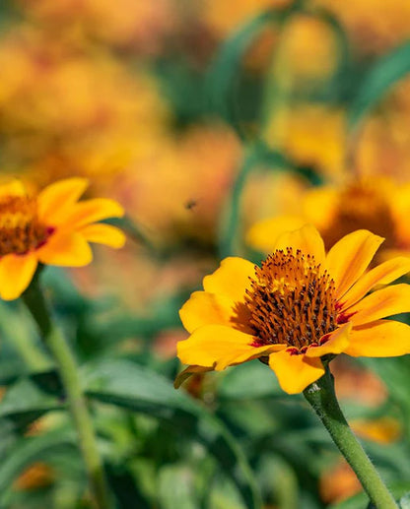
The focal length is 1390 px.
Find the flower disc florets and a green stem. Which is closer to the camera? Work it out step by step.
Flower disc florets: at (292, 301), depth ≈ 22.4 cm
Green stem: at (71, 391), depth ≈ 25.7 cm
Depths: 22.4 < 25.7
Closer: flower disc florets
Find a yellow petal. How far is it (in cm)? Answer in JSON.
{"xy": [220, 348], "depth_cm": 21.1}
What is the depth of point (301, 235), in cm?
23.7
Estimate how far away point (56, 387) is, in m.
0.265
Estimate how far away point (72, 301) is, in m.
0.349
